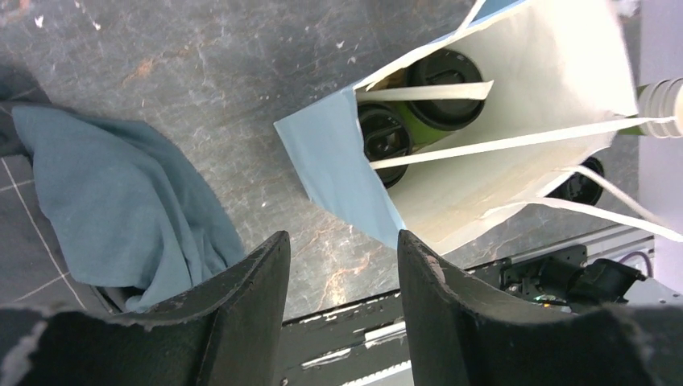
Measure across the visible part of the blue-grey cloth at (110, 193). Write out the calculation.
Real size ≈ 14.2 cm
Edges: (50, 222), (185, 158)
Size in pixels = sqrt((185 - 50)^2 + (222 - 158)^2) = 149 px
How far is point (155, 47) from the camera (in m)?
0.379
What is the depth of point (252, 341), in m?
0.089
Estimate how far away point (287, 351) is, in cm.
46.9
